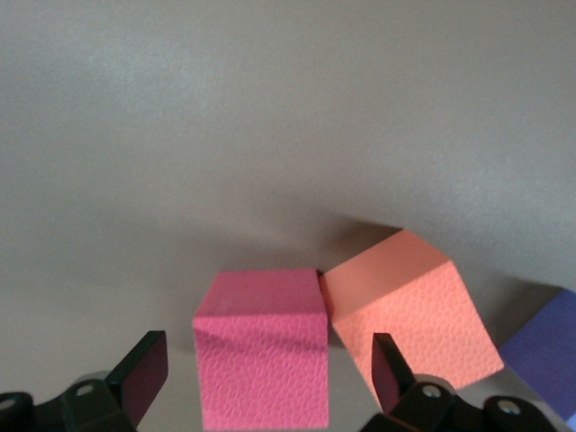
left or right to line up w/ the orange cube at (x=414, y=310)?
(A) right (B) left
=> A
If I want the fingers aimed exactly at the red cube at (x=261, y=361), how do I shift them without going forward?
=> left: 0.1 in / down: 0.0 in
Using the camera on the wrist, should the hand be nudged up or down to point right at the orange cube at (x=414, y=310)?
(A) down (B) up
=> B
